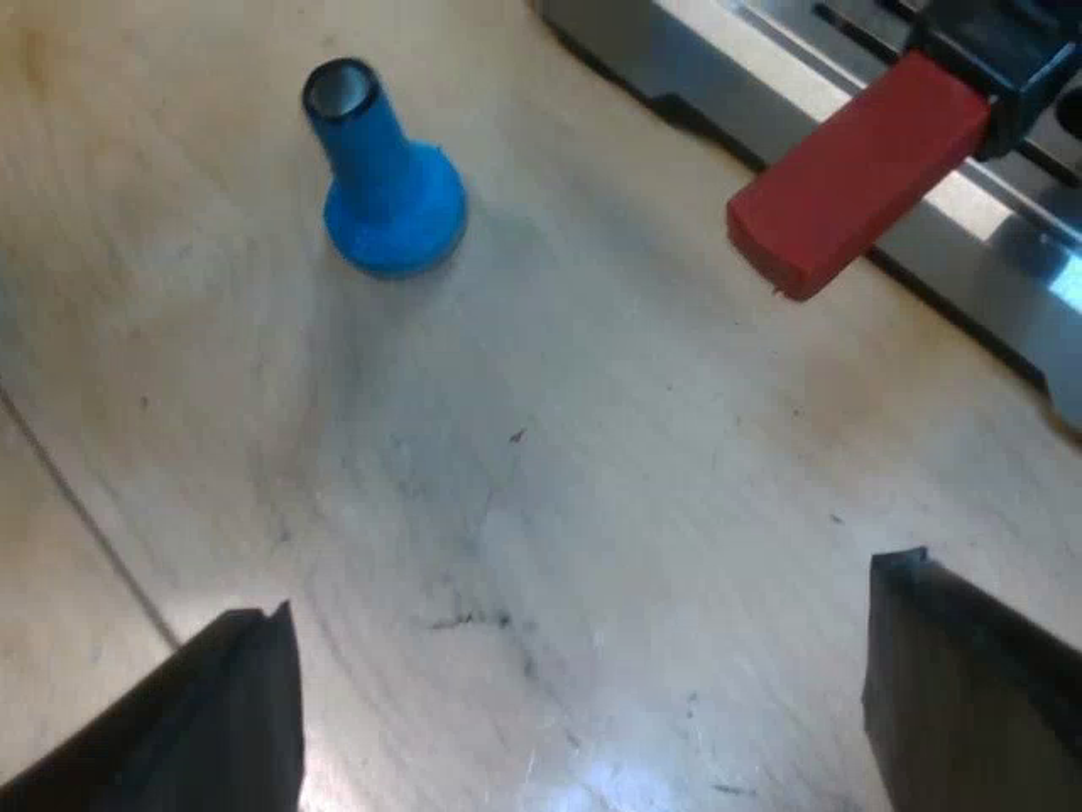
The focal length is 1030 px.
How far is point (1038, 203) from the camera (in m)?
0.285
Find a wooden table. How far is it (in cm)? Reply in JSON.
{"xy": [558, 762], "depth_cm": 30.1}
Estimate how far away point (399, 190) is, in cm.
34.6
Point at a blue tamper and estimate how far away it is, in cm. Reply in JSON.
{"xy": [391, 178], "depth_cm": 34.0}
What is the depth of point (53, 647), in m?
0.335
